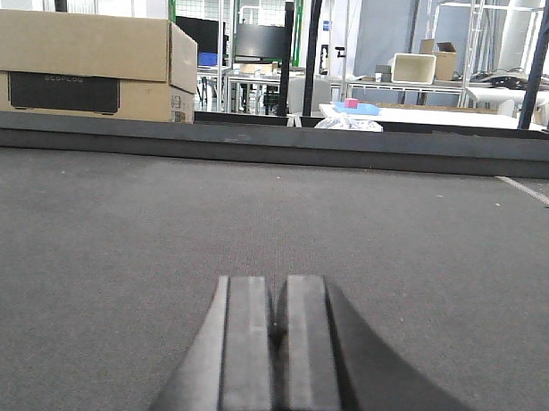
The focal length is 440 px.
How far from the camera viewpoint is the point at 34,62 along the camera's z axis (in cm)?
93.3

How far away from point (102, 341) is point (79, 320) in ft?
0.13

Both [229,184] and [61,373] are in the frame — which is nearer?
[61,373]

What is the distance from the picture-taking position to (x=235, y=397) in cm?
7.8

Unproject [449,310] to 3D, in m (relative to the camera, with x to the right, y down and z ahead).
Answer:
(0.167, 0.100, 0.429)

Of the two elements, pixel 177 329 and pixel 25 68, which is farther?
pixel 25 68

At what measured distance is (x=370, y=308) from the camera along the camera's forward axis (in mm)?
426

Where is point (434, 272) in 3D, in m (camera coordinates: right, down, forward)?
(0.180, 0.075, 0.503)

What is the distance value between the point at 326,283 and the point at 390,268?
0.42 m

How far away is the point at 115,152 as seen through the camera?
3.170ft

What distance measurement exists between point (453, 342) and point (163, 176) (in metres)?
0.58

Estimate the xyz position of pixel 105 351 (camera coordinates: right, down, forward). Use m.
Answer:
(-0.131, 0.114, 0.351)

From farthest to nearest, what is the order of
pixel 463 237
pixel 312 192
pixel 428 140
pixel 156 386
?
1. pixel 428 140
2. pixel 312 192
3. pixel 463 237
4. pixel 156 386

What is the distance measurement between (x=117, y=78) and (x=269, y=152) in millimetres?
360

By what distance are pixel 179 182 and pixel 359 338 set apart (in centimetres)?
72.0

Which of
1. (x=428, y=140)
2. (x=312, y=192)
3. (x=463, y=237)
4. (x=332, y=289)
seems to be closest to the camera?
(x=332, y=289)

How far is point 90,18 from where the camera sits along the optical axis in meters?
0.93

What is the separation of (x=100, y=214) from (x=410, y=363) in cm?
45.1

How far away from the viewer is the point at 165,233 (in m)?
0.57

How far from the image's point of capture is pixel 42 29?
0.92 metres

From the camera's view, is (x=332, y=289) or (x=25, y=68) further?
(x=25, y=68)

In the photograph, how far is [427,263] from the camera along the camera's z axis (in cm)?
52.3

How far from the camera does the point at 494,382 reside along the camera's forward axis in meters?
0.34
